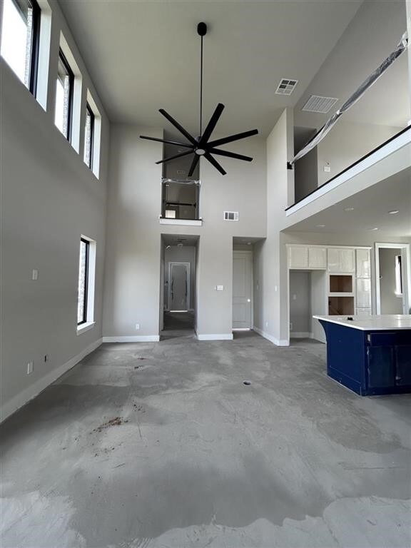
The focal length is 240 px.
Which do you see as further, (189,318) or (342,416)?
(189,318)

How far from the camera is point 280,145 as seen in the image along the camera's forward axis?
5504mm

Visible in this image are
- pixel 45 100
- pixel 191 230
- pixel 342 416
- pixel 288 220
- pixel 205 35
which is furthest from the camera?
pixel 191 230

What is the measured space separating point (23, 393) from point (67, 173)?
9.80 feet

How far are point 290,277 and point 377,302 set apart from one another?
2067mm

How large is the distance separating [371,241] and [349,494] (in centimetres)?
562

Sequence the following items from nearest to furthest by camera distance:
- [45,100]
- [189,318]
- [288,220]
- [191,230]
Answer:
[45,100]
[288,220]
[191,230]
[189,318]

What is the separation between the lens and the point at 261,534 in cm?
129

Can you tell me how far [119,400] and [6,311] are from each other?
5.01 feet

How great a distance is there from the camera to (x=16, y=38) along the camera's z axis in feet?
8.76

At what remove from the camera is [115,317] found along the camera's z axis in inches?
221

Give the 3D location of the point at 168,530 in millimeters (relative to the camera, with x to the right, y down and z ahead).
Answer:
(-201, 1401, 1306)

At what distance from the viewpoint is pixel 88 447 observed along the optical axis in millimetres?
1969

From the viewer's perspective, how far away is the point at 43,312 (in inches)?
117

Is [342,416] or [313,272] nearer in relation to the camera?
[342,416]

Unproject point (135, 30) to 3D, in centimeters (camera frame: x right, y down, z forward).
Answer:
(-108, -373, 366)

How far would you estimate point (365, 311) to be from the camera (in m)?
5.66

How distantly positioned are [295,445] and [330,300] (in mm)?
4776

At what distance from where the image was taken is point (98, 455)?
188 cm

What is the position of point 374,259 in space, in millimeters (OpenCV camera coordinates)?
(4046, -351, 5730)

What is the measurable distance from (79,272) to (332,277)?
18.8 feet

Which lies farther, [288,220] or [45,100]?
[288,220]

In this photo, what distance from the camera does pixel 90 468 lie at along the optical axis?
5.72 feet
